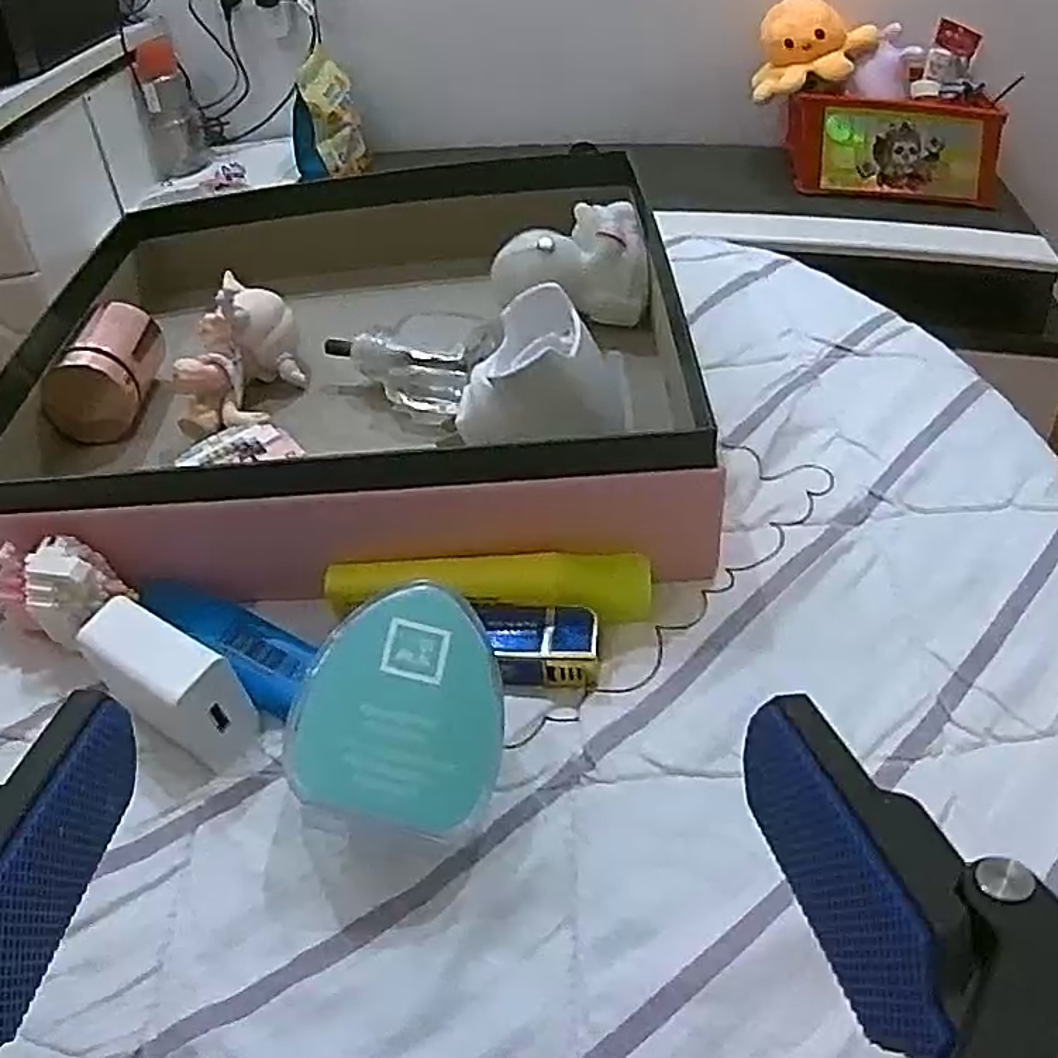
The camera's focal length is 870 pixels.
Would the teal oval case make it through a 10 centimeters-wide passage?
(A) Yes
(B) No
A
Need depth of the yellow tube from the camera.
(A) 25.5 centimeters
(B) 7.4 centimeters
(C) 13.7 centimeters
A
